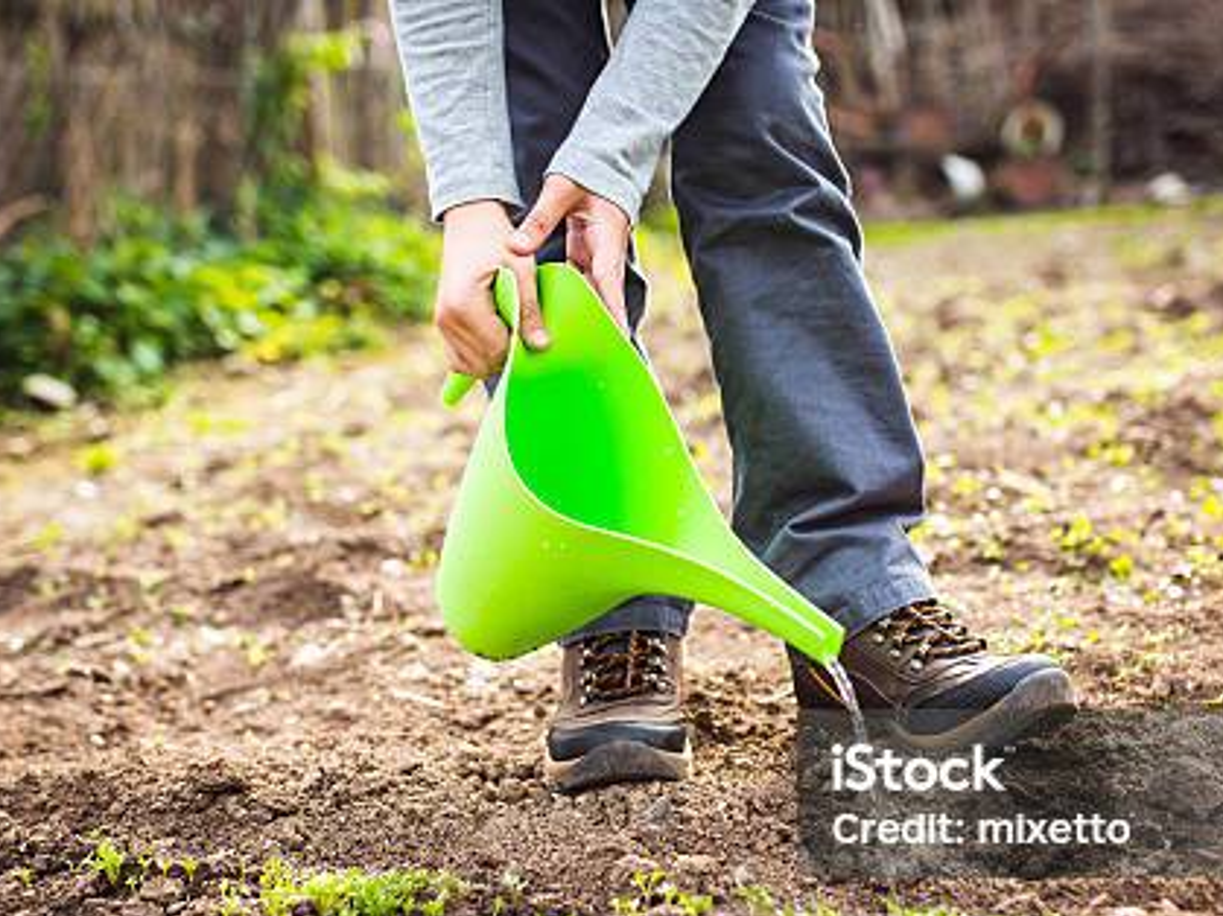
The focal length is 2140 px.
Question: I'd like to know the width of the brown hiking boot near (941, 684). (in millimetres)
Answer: About 115 millimetres.

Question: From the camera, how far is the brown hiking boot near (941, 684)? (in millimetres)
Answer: About 1739 millimetres.

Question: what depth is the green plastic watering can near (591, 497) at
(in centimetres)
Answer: About 175.1 centimetres.

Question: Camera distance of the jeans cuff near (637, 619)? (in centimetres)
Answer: About 184.2 centimetres.

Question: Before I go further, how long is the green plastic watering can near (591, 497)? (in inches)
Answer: About 15.5 inches.

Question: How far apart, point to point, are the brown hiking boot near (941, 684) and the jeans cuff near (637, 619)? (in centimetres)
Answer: About 27.2 centimetres.

